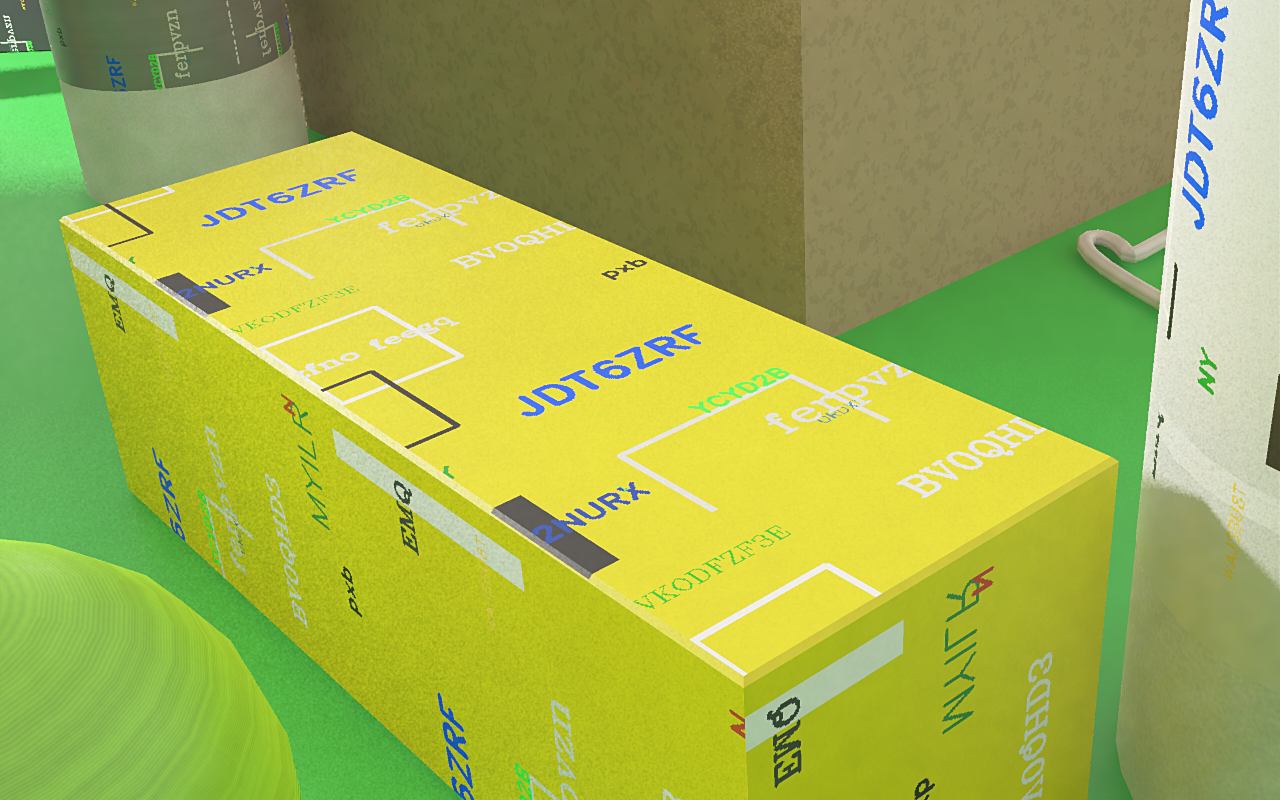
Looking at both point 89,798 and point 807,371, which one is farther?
point 807,371

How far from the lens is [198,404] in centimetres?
29.3

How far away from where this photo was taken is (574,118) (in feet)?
1.43

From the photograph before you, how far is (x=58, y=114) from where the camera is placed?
23.93 inches

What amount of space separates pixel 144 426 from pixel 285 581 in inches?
2.31

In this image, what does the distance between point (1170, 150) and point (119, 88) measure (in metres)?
0.32

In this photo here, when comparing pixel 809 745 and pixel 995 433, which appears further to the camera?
pixel 995 433

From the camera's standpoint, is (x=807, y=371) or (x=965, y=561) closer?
(x=965, y=561)

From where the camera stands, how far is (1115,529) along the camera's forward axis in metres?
0.32

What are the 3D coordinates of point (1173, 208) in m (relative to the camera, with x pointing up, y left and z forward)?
(0.026, -0.072, 0.213)

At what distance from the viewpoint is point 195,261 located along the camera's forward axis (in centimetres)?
29.5

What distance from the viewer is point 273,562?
291mm

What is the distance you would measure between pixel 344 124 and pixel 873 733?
15.73 inches

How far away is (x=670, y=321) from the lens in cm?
25.9

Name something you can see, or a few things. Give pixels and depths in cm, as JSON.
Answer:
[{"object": "box", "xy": [592, 498], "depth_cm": 21.3}]

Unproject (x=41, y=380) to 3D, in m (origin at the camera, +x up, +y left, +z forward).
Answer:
(0.005, 0.154, 0.406)

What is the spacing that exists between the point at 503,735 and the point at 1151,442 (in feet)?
0.34

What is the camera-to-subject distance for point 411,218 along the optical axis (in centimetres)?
30.7
